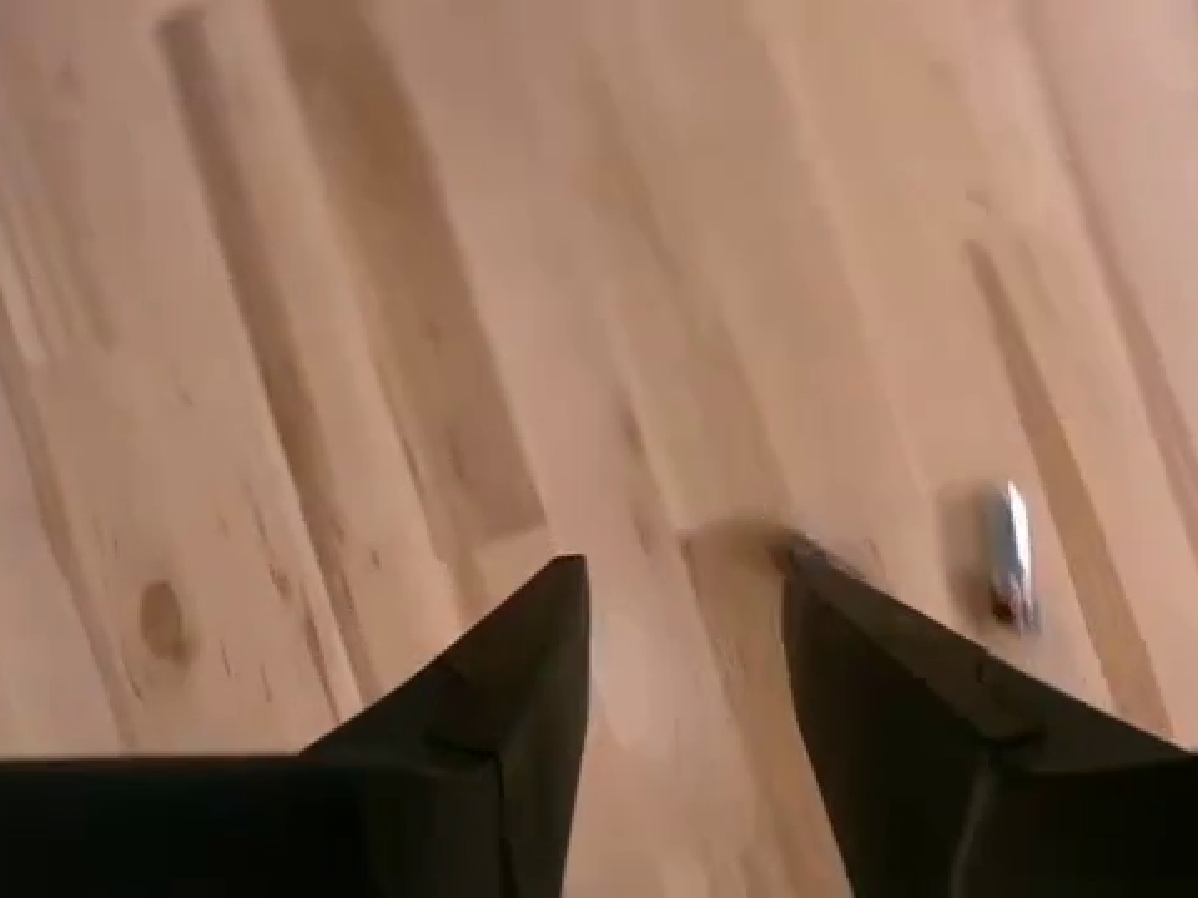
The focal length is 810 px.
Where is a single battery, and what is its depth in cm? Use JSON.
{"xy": [1009, 555], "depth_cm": 28.9}
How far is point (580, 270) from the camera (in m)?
0.30
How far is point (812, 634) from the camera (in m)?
0.09
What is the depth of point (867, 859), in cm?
8.1
